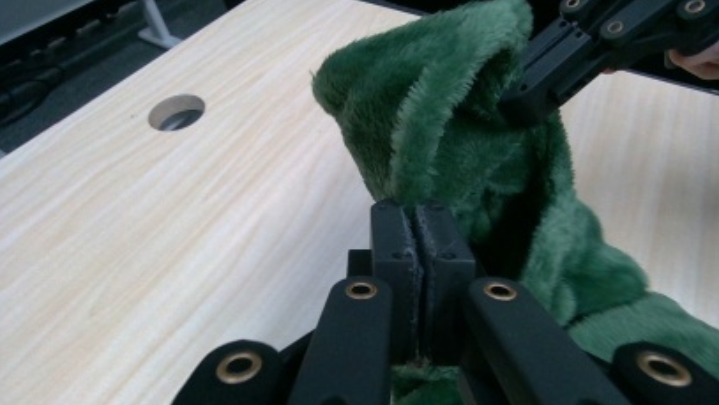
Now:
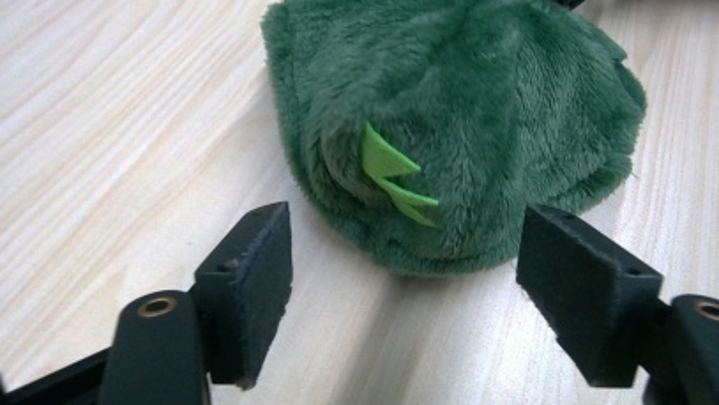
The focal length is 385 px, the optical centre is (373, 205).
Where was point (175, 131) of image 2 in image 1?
hidden
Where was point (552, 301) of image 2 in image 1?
on the gripper
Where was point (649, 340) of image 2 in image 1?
on the gripper
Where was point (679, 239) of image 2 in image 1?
out of view
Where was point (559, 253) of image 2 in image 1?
on the gripper
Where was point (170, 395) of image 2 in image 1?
on the gripper
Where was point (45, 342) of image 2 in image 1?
out of view
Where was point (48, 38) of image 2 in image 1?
[217, 232]
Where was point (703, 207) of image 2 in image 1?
out of view
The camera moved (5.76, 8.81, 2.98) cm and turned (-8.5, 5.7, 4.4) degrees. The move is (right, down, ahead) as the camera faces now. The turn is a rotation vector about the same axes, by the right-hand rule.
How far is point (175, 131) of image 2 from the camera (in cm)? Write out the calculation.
In image 1: hidden, so can't triangulate
Depth ~ 19.4 cm
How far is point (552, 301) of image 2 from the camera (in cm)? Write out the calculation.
In image 1: it moves with the camera, so can't triangulate
Depth ~ 8.7 cm
